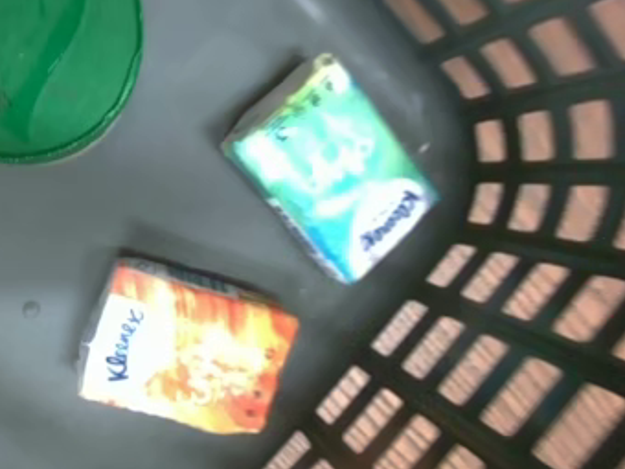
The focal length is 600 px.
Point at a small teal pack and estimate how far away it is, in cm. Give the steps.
Location: (311, 142)
Edges: (270, 93), (397, 244)
Span in pixels = sqrt((397 - 270)^2 + (244 - 93)^2) = 197 px
True span: about 7.6 cm
Distance = focal length * true span / span in pixels = 600 * 7.6 / 197 = 23.1 cm
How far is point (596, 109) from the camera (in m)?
0.19
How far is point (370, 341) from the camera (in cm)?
25.3
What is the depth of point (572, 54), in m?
0.18
